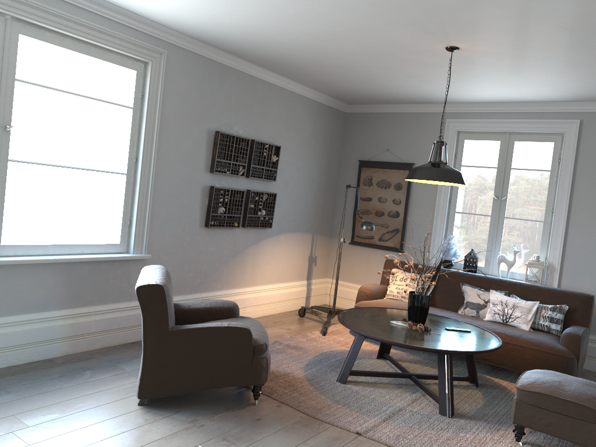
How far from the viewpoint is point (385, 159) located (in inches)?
264

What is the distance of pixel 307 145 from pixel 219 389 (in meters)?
3.54

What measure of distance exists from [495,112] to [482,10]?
2.86 metres

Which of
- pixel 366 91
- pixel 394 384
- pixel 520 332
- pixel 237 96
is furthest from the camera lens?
pixel 366 91

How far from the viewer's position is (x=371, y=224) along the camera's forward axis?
5155mm

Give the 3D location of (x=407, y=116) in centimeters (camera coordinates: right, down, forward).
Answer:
(139, -131, 656)

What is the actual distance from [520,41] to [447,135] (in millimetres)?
2482

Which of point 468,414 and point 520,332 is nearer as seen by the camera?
point 468,414

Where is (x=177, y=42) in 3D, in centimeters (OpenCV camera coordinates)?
(-107, -158, 458)

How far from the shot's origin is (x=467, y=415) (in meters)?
3.69

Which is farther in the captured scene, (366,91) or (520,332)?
(366,91)

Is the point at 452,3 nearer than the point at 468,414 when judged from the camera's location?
Yes

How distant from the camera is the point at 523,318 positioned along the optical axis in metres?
4.81

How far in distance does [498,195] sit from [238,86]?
10.4 ft

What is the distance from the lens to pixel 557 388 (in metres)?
3.20

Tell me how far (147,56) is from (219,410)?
2900 mm

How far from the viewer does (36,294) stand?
151 inches

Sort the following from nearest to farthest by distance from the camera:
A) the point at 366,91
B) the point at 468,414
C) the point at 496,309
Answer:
the point at 468,414 < the point at 496,309 < the point at 366,91

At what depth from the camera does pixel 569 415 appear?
309 cm

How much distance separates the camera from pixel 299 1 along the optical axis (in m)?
3.48

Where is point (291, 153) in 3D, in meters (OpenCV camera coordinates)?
(-0.07, -0.80, 6.18)

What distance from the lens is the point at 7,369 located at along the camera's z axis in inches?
142

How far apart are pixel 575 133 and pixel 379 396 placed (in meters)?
3.57
